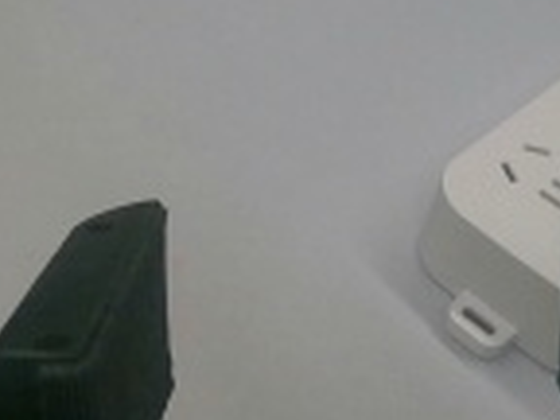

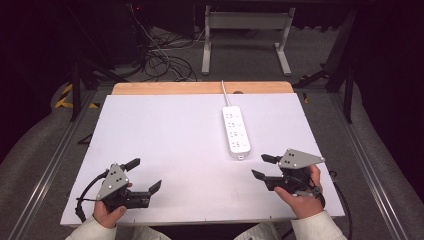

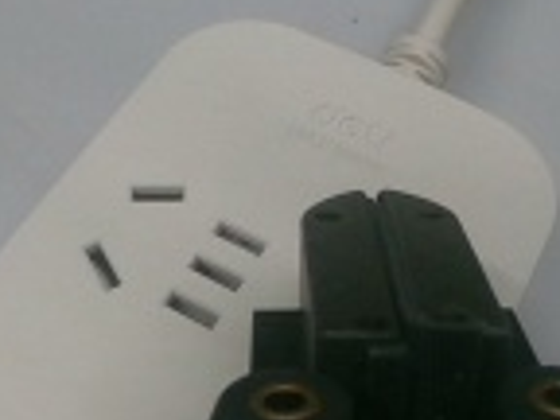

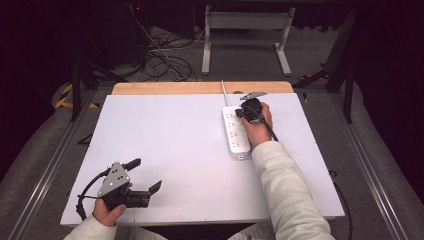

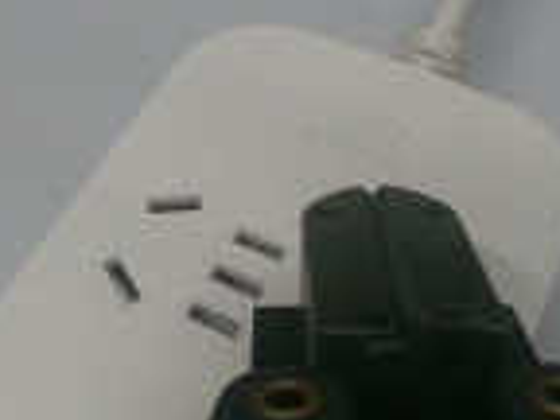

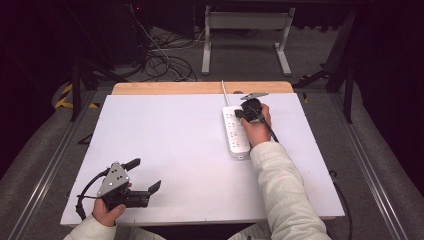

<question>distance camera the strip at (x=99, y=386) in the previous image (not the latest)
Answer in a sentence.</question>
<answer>The camera is 109 mm from the strip at (x=99, y=386) in the previous image (not the latest).</answer>
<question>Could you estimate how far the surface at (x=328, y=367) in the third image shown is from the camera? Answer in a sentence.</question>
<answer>It's 75 mm away.</answer>
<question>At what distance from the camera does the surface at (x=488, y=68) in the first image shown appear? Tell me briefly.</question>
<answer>319 mm or so.</answer>
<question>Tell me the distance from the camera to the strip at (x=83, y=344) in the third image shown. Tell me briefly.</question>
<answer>Roughly 112 mm from the viewpoint.</answer>
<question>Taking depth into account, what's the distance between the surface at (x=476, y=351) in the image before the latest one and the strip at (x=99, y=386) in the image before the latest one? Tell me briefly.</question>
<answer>54 mm</answer>
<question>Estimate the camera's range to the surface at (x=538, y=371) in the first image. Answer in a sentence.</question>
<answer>It's 233 mm away.</answer>
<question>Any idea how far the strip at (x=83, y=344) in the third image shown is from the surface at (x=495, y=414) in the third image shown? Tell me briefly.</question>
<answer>Around 60 mm.</answer>
